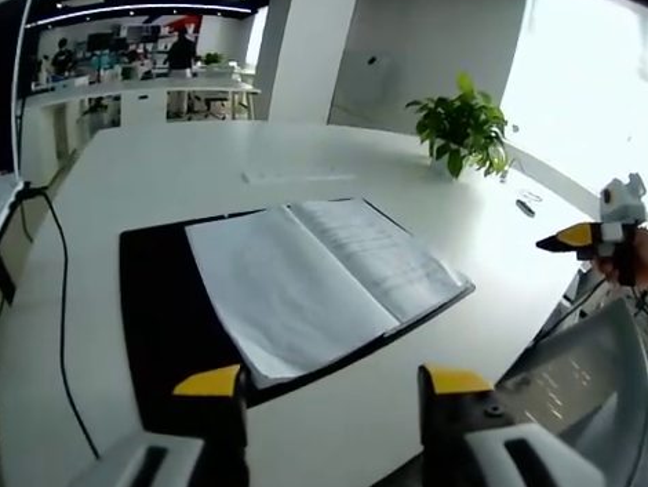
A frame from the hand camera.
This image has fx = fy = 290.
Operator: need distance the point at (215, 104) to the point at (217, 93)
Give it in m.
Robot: About 0.204 m.
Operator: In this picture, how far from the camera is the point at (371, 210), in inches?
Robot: 23.2 in, roughly.
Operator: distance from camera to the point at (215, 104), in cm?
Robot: The camera is 375.7 cm from the point at (215, 104).
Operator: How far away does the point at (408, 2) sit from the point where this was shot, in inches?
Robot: I'd say 98.5 in.
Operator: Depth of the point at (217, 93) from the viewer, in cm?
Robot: The depth is 359.0 cm.
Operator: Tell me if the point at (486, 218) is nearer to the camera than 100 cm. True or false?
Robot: true
